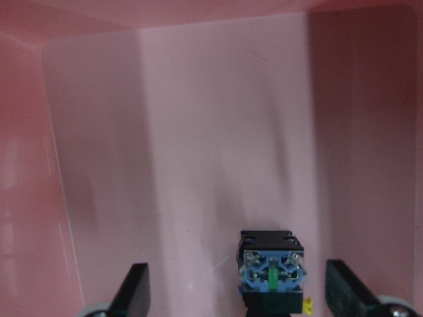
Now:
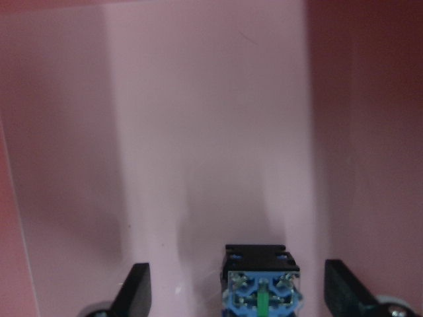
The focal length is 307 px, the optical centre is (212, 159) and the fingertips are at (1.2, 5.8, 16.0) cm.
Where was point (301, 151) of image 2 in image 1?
[305, 152]
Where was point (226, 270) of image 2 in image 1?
[242, 250]
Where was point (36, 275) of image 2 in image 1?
[79, 257]
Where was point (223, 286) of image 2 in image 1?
[239, 264]
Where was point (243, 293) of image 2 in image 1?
[256, 269]
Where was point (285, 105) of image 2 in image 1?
[291, 112]
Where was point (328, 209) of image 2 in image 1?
[329, 202]
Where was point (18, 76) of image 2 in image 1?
[67, 92]
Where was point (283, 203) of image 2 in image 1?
[290, 197]
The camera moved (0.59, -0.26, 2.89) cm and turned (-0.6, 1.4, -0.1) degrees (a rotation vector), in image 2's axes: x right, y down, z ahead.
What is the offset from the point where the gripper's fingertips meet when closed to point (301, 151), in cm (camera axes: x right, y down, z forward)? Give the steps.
Match in image 1: (305, 152)
Lens distortion: small
Without the rotation = (305, 152) rotated by (0.6, -1.4, 0.1) degrees = (297, 149)
Parallax in x = 297 - 301 = -4 px, too small to triangulate
Depth: about 15.5 cm
Right of the camera = (x - centre x) * depth / focal length = (301 - 212) * 15.5 / 307 = 4.5 cm
Down from the camera = (y - centre y) * depth / focal length = (151 - 159) * 15.5 / 307 = -0.4 cm
From the fingertips = (right, down, depth) - fingertips = (4.5, -0.4, 15.5) - (1.2, 5.8, 16.0) = (3.3, -6.2, -0.5) cm
Would closing now pinch that exact spot? no
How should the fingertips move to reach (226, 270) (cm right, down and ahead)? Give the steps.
Match in image 1: (242, 250)
Lens distortion: small
Without the rotation = (242, 250) rotated by (0.6, -1.4, 0.1) degrees = (234, 246)
Parallax in y = 246 - 270 = -24 px
Pixels from centre = 246 - 159 = 87 px
Depth = (focal length * move down - pixels from centre * move ahead) / parallax = (307 * (-0.26) - 87 * 2.89) / (-24) = (-79.82 - 251.43) / (-24) = -331.25 / (-24) = 13.8 cm
Right of the camera = (x - centre x) * depth / focal length = (226 - 212) * 13.8 / 307 = 0.6 cm
Down from the camera = (y - centre y) * depth / focal length = (270 - 159) * 13.8 / 307 = 5.0 cm
From the fingertips = (right, down, depth) - fingertips = (0.6, 5.0, 13.8) - (1.2, 5.8, 16.0) = (-0.6, -0.8, -2.2) cm
Would closing now pinch that exact spot? maybe
